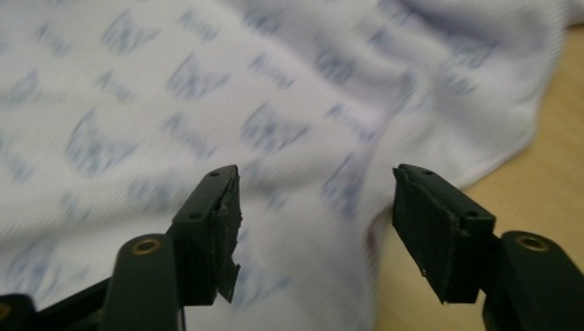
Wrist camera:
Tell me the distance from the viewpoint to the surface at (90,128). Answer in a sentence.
Along the camera's viewing axis, the surface at (90,128) is 16.5 centimeters out.
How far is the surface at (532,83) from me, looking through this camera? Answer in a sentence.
Judging by eye, the surface at (532,83) is 17.7 centimeters from the camera.
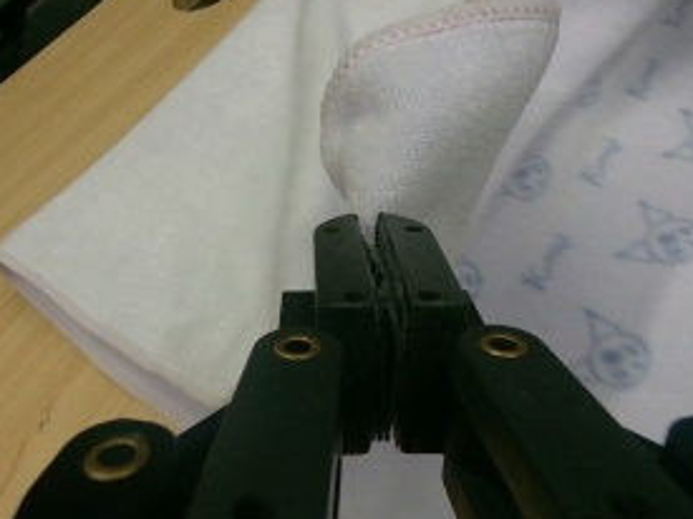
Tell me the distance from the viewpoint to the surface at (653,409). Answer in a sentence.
Along the camera's viewing axis, the surface at (653,409) is 17.4 centimeters out.
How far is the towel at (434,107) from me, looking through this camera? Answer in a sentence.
Judging by eye, the towel at (434,107) is 13.8 centimeters from the camera.
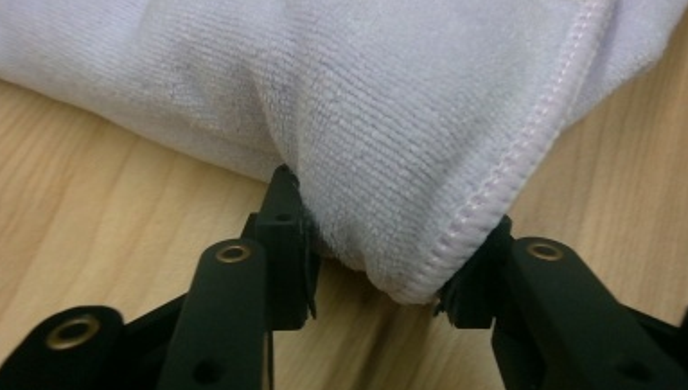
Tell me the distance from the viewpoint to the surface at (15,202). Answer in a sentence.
Along the camera's viewing axis, the surface at (15,202) is 14.5 centimeters out.
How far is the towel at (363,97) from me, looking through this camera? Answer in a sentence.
Judging by eye, the towel at (363,97) is 8.2 centimeters from the camera.
